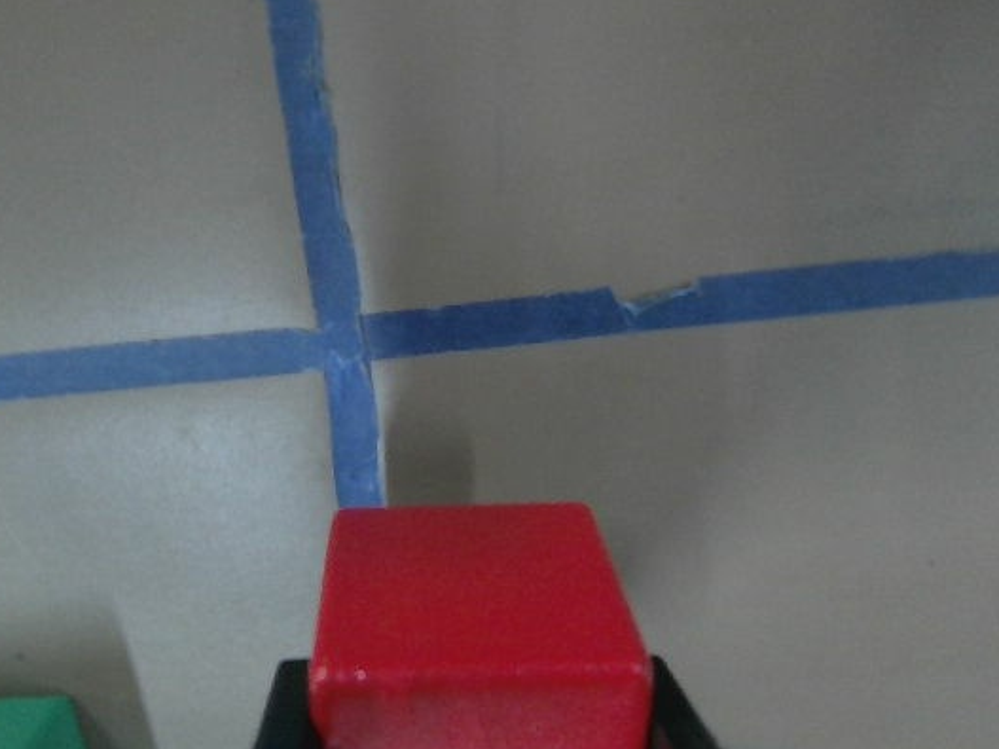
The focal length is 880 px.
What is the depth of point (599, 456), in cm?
18.5
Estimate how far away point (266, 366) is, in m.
0.182
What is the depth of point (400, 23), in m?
0.157
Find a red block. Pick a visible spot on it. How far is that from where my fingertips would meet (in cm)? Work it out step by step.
Where the fingertips would meet: at (468, 706), depth ≈ 16.0 cm
Red block: at (482, 674), depth ≈ 12.2 cm
Ahead = object depth - fingertip depth = 12.2 - 16.0 = -3.8 cm
Right of the fingertips ≈ -0.1 cm
Down from the fingertips ≈ -1.8 cm
Distance = sqrt(ahead^2 + right^2 + down^2) = sqrt((-3.8)^2 + (-0.1)^2 + (-1.8)^2) = 4.2 cm
